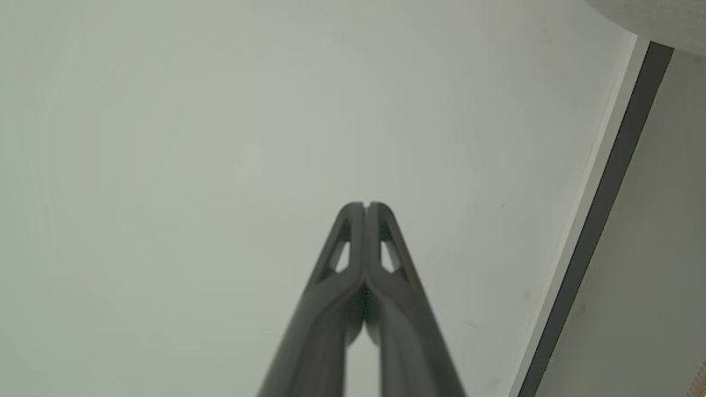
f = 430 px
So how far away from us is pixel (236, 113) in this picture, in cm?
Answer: About 64.1 cm.
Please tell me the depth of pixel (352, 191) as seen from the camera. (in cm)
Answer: Maybe 70.9 cm.
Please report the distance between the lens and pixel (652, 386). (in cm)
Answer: Roughly 62.6 cm from the viewpoint.
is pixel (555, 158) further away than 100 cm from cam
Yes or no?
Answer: no
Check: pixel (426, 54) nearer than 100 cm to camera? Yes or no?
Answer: yes
